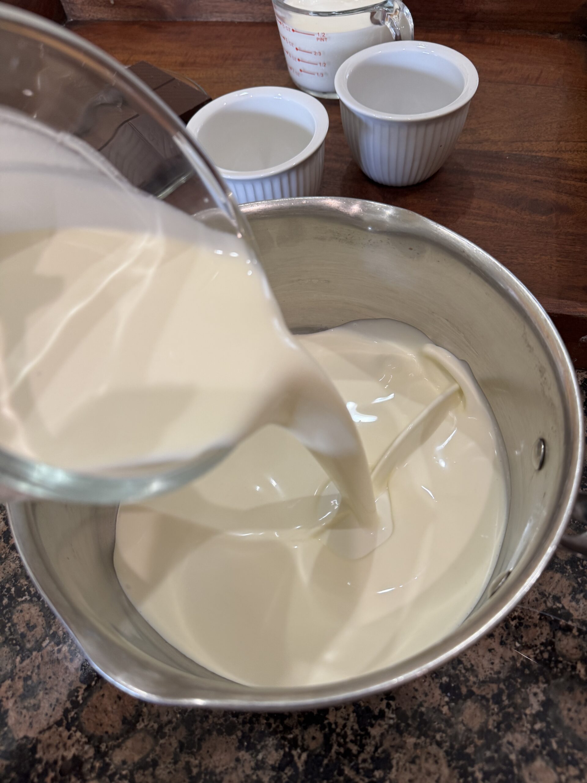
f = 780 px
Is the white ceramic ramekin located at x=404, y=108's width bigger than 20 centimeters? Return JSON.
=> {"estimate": false}
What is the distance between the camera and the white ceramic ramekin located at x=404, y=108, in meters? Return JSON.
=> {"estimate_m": 0.524}
